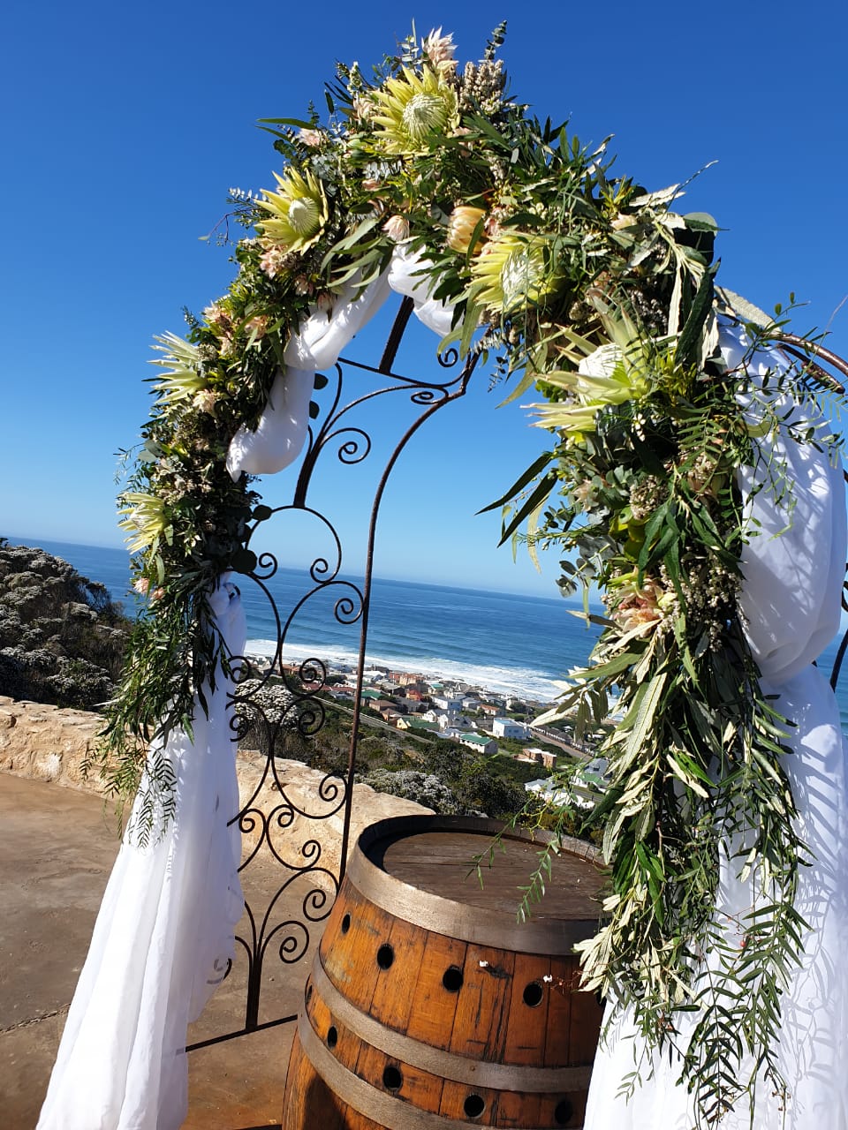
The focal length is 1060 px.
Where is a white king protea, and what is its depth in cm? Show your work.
Position in the image: (414, 112)
Edge pixels: (376, 144), (447, 84)
Size in pixels = sqrt((447 - 376)**2 + (144 - 84)**2) = 93 px
True size ~ 17.9 cm
Distance from the camera = focal length * true size / size in pixels = 1060 * 17.9 / 93 = 204.0 cm
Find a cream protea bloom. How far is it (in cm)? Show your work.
Position in the image: (593, 388)
Edge pixels: (536, 425), (637, 364)
Size in pixels = sqrt((637 - 536)**2 + (425 - 364)**2) = 118 px
True size ~ 17.9 cm
Distance from the camera = focal length * true size / size in pixels = 1060 * 17.9 / 118 = 160.8 cm
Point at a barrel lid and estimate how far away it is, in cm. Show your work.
Position in the image: (456, 891)
Edge pixels: (352, 855), (598, 907)
Size in pixels = sqrt((598 - 352)**2 + (907 - 855)**2) = 251 px
True size ~ 51.6 cm
Distance from the camera = focal length * true size / size in pixels = 1060 * 51.6 / 251 = 217.9 cm
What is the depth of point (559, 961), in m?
1.954
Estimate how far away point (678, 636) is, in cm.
154.4
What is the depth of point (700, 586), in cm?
155.8
